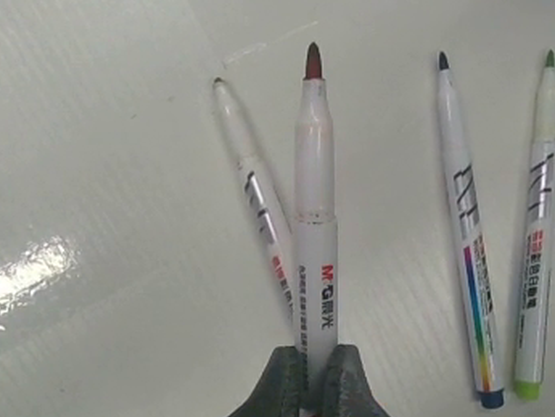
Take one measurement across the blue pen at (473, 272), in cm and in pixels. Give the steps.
Actual span ≈ 13.4 cm
Endpoints: (443, 53), (492, 407)
Span in pixels = √((492 − 443)² + (407 − 53)²) = 357 px
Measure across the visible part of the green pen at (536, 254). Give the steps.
Actual span ≈ 13.5 cm
Endpoints: (526, 400), (551, 51)
Span in pixels = √((551 − 526)² + (400 − 51)²) = 350 px
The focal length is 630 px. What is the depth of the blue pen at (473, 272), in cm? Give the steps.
Depth = focal length × actual span / span in pixels = 630 × 13.4 / 357 = 23.6 cm
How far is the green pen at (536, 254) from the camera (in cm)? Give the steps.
Depth = focal length × actual span / span in pixels = 630 × 13.5 / 350 = 24.3 cm
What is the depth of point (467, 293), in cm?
23.6
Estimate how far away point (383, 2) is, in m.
0.225
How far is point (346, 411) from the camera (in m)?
0.101
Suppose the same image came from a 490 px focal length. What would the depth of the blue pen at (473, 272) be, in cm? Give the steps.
Depth = focal length × actual span / span in pixels = 490 × 13.4 / 357 = 18.4 cm
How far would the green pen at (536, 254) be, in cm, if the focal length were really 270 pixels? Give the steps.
Depth = focal length × actual span / span in pixels = 270 × 13.5 / 350 = 10.4 cm
